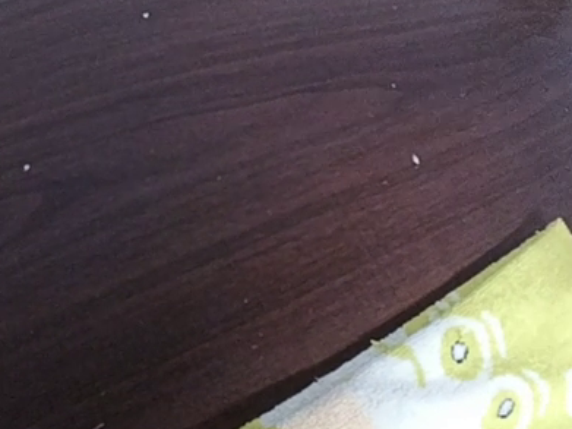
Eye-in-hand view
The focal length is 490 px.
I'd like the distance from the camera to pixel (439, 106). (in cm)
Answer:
28.9 centimetres.
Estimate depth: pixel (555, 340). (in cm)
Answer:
21.8 centimetres.
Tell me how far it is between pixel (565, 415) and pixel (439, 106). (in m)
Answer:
0.188 metres.
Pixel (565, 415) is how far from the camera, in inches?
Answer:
7.9 inches.
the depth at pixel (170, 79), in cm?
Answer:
25.3 centimetres.
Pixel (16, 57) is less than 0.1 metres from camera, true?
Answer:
No.
